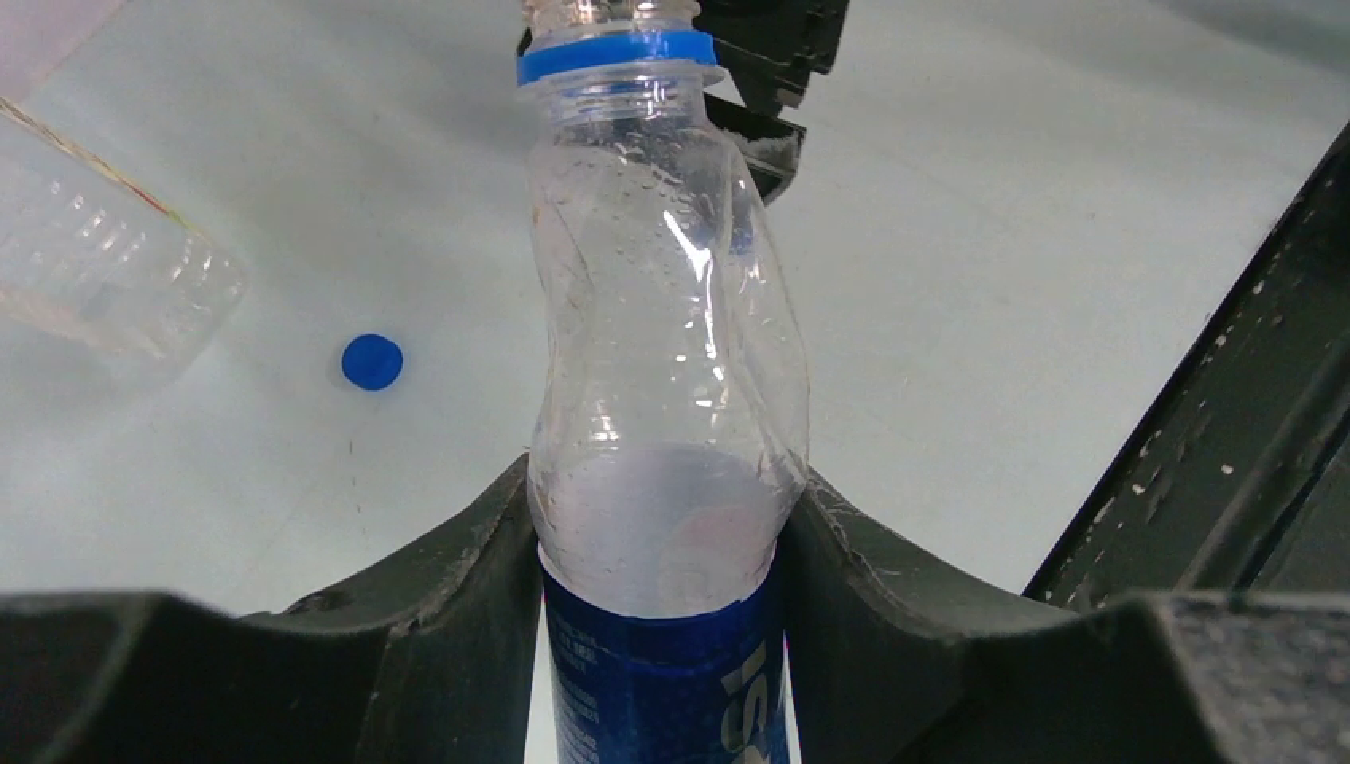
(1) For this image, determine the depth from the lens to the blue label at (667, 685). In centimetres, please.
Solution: ~10.1 cm.
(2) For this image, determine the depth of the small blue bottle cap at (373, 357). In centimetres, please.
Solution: ~37.6 cm.
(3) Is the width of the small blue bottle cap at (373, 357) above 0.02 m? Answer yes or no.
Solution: Yes.
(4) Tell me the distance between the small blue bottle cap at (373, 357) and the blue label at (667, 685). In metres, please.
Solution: ~0.327 m.
